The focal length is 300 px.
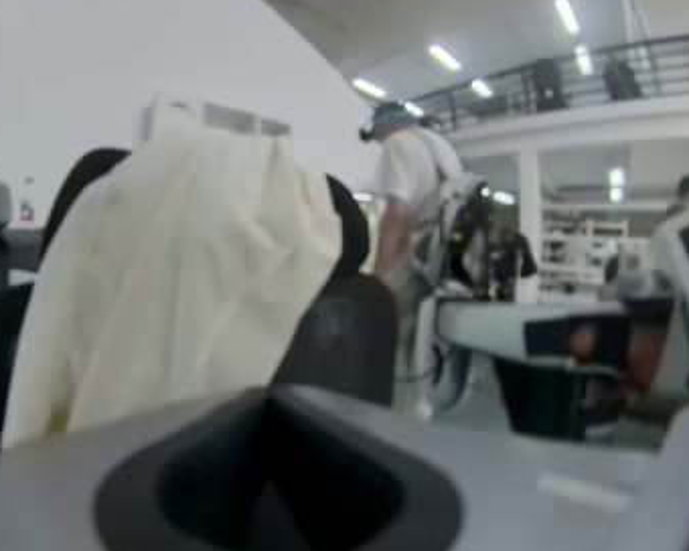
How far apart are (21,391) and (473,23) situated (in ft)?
20.786

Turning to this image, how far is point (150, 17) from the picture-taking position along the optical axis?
51.41 inches

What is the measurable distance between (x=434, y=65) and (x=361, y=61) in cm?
144.3

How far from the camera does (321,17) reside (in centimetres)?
504.7

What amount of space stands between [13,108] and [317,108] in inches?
89.64

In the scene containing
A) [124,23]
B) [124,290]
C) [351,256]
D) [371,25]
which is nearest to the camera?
[124,290]

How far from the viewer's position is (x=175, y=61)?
1497mm

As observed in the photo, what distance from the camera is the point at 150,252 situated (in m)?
0.213

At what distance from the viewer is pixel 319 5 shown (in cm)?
465.1

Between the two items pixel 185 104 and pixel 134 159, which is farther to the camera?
pixel 185 104

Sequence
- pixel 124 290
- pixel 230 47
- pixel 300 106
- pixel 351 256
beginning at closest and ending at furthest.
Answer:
1. pixel 124 290
2. pixel 351 256
3. pixel 230 47
4. pixel 300 106

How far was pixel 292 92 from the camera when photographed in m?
2.214

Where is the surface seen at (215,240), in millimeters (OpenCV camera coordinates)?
(-111, -30, 247)

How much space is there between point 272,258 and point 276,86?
238.2 centimetres

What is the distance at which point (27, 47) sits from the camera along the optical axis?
2.693 ft

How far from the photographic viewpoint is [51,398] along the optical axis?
161mm

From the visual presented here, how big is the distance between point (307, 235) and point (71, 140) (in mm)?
1816

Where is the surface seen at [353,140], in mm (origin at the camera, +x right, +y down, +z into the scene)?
(127, -1282, 2789)

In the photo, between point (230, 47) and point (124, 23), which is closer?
point (124, 23)

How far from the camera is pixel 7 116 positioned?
33.53 inches

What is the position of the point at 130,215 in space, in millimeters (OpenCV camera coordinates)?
(-172, -47, 204)

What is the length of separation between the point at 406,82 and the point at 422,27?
123.2cm

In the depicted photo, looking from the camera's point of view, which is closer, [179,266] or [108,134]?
[179,266]
